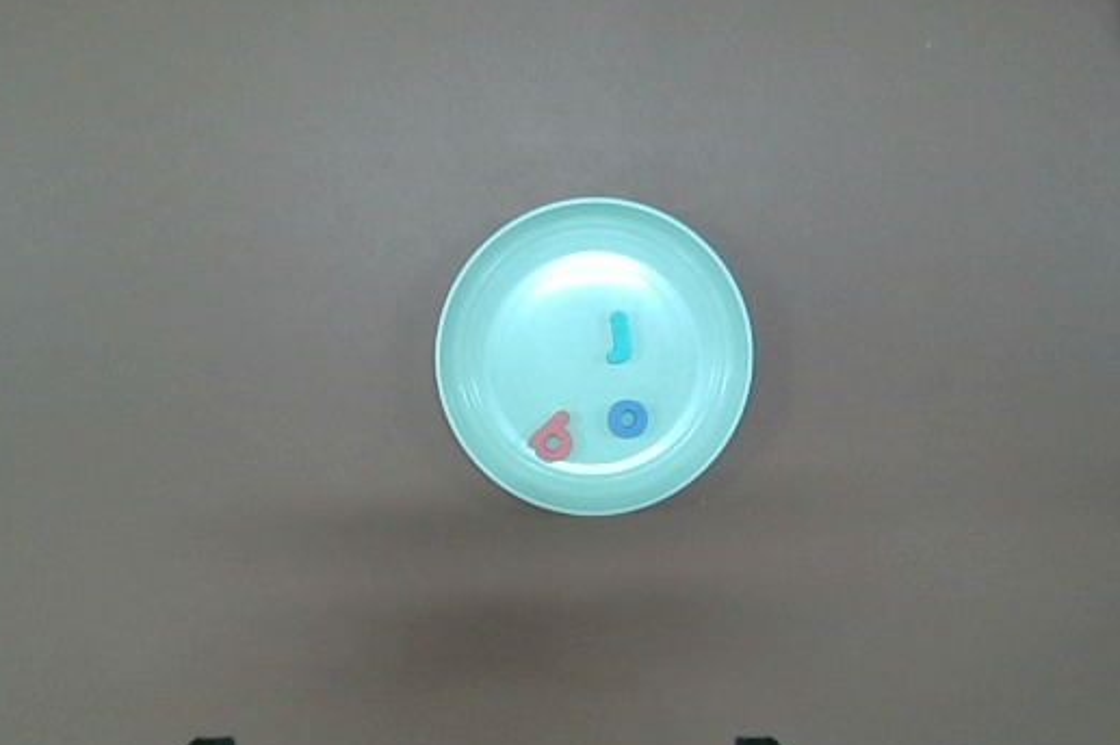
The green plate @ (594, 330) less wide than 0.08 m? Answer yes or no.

no

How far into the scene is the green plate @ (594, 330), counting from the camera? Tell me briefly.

It's about 0.541 m away.

